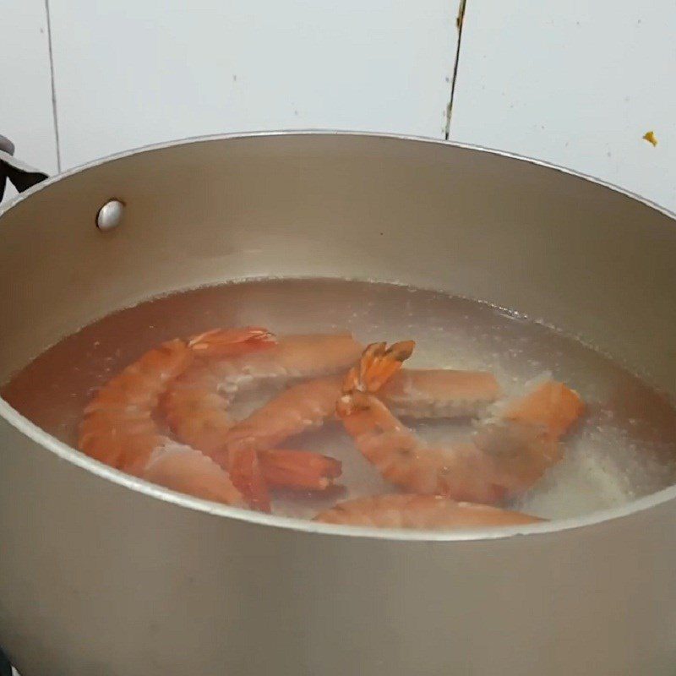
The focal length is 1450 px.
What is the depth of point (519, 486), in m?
0.446
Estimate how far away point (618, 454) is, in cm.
46.8
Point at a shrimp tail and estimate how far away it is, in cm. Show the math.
Pixel: (231, 341)
Endpoints: (188, 346), (275, 337)
Apparent size = sqrt((275 - 188)**2 + (346 - 337)**2) = 87 px
Physical size ~ 3.0 cm
Distance from the camera = focal length * physical size / apparent size = 1450 * 3.0 / 87 = 50.0 cm
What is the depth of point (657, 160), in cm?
48.4
